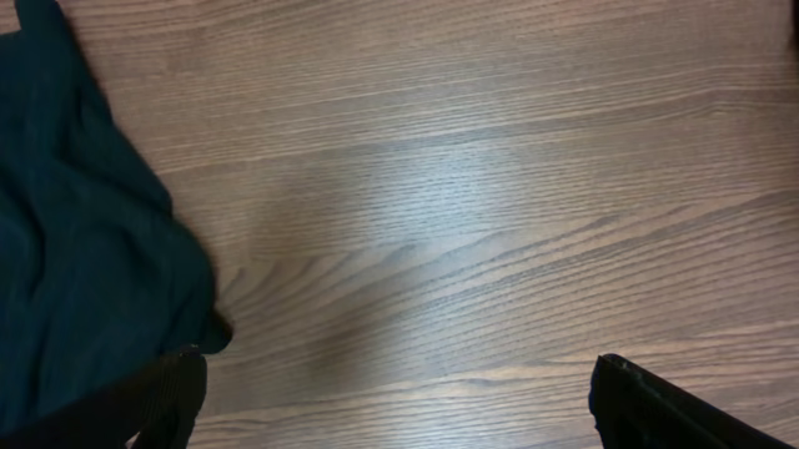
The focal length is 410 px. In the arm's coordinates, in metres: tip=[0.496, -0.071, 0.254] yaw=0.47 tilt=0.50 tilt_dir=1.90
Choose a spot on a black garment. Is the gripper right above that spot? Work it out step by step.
Black garment: at (106, 275)
Spot straight below the gripper: (376, 275)
Error right in the picture ≈ -0.209 m
Error up in the picture ≈ 0.002 m
Picture right, in the arm's axes = (cos(yaw), sin(yaw)) = (cos(0.47), sin(0.47)) = (0.892, 0.453)
Picture up, in the arm's axes = (-sin(yaw), cos(yaw)) = (-0.453, 0.892)
Move = error right · picture right + error up · picture up = -0.209 · (0.892, 0.453) + 0.002 · (-0.453, 0.892) = (-0.187, -0.093) m
Target = tip + move = (0.496, -0.071) + (-0.187, -0.093) = (0.309, -0.164) m
Distance to move = √((-0.187)² + (-0.093)²) = 0.209 m
Lined up (within 0.02 m)? 0.209 ≥ 0.02, so no
